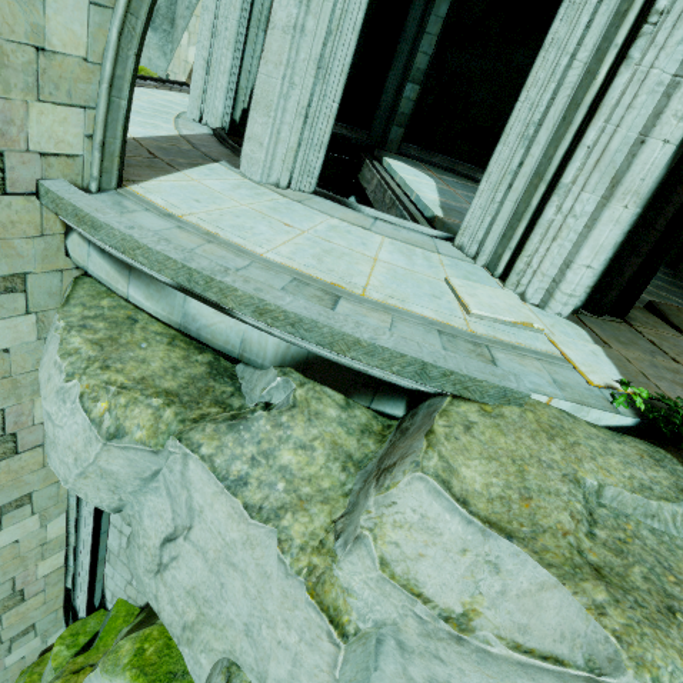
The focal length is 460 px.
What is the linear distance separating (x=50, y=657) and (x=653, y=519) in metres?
8.85

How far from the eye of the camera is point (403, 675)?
280cm

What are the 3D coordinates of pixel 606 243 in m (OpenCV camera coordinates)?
(2.69, -1.02, 4.85)

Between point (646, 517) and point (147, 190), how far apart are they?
5025 mm

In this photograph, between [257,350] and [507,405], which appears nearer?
[507,405]

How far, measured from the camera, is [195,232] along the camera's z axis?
13.7ft

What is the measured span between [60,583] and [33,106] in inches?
294

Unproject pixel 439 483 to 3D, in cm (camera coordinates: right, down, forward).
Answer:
(55, 80, 273)

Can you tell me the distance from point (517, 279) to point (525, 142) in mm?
1652

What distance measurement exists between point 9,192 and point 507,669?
16.1ft

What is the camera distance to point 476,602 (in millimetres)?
2447

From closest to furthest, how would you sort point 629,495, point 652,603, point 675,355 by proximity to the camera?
1. point 652,603
2. point 629,495
3. point 675,355

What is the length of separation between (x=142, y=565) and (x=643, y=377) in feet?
15.4

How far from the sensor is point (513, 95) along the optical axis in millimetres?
15317

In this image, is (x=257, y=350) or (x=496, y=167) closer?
(x=257, y=350)

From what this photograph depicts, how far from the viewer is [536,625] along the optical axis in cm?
231

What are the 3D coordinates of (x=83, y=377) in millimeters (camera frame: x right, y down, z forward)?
(-1968, 272, 3359)

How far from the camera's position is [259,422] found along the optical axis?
337cm

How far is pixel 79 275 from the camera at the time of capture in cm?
470

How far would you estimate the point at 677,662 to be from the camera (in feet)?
6.81

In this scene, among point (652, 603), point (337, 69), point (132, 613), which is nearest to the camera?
point (652, 603)

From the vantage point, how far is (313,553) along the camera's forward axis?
2826 mm

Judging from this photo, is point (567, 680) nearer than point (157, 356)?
Yes
